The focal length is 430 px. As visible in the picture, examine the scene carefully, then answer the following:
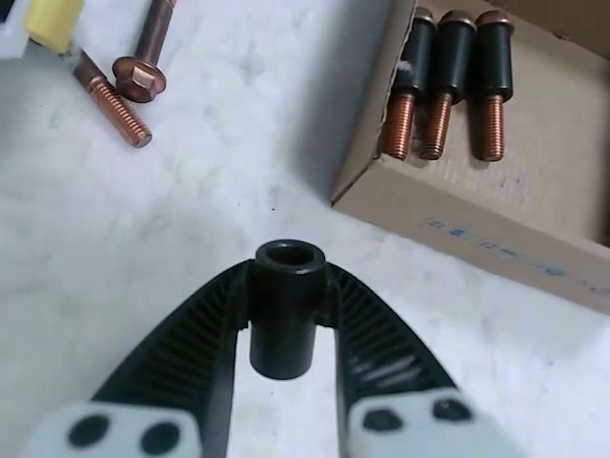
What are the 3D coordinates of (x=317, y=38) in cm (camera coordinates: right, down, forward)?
(0.1, -9.6, 21.7)

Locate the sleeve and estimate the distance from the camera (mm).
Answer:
(283, 333), 124 mm

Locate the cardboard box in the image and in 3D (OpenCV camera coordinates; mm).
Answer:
(477,239), at (62, 4, 165)

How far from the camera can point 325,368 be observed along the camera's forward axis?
16.6 cm

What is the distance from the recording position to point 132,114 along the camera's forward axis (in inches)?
6.85

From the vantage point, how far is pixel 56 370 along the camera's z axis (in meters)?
0.148

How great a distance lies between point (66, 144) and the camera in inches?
6.87

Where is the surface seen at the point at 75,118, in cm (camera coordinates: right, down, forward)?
(-10.0, -4.6, 17.9)

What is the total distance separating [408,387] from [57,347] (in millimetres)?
127

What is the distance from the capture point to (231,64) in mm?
202

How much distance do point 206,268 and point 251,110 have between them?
7.6 centimetres

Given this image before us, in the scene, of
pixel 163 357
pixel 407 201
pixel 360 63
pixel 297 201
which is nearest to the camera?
pixel 163 357

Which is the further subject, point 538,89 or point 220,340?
point 538,89

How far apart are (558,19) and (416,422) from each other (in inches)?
8.82

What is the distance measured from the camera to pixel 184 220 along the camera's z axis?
174mm

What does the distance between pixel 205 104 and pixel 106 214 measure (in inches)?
2.53

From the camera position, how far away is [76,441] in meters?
0.072

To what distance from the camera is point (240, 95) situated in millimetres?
198

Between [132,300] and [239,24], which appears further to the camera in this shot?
[239,24]
